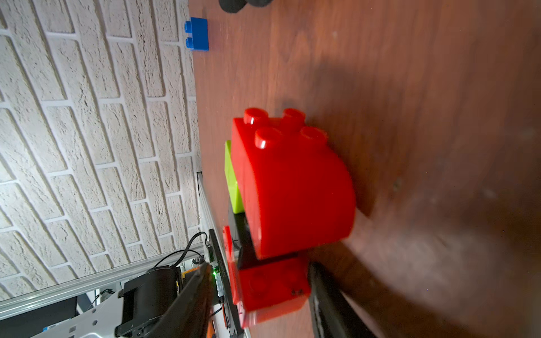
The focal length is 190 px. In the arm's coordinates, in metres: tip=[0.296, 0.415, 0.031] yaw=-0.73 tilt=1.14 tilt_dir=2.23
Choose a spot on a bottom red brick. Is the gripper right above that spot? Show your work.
Bottom red brick: at (269, 287)
Where the gripper would land: (298, 259)
Gap right in the picture ≈ 0.012 m (measured parallel to the ground, though from here the point appears left of the landing spot)
Gap up in the picture ≈ 0.005 m (measured parallel to the ground, though from here the point appears below the landing spot)
Picture right, in the arm's axes = (cos(yaw), sin(yaw)) = (cos(-0.73), sin(-0.73)) = (0.745, -0.667)
Picture up, in the arm's axes = (-sin(yaw), cos(yaw)) = (0.667, 0.745)
Move = gap right × picture right + gap up × picture up = 0.012 × (0.745, -0.667) + 0.005 × (0.667, 0.745) = (0.012, -0.004) m
Target = tip + move = (0.296, 0.415) + (0.012, -0.004) = (0.308, 0.411) m
Length of the move = √(0.012² + (-0.004)²) = 0.013 m
Lined up (within 0.02 m)? 0.013 < 0.02, so yes
